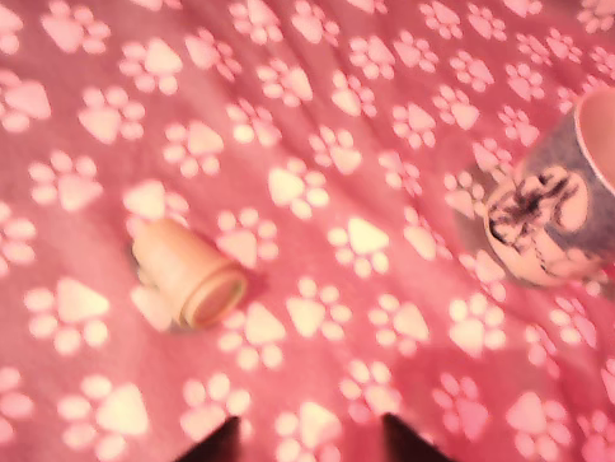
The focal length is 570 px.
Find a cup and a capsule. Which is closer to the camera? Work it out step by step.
Cup: pixel (590, 186), depth: about 26.9 cm
Capsule: pixel (183, 274), depth: about 23.0 cm
Comparison: 23.0 < 26.9
Closer: capsule
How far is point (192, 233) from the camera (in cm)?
25.0
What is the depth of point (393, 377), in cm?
27.6
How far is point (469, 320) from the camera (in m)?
0.302
